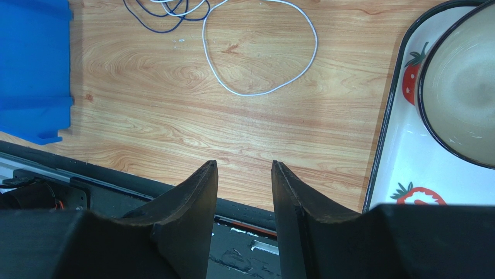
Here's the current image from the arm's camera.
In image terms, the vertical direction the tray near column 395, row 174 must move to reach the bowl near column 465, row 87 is up.
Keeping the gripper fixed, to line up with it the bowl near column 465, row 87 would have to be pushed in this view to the left.
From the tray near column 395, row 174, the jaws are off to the left as seen in the photo.
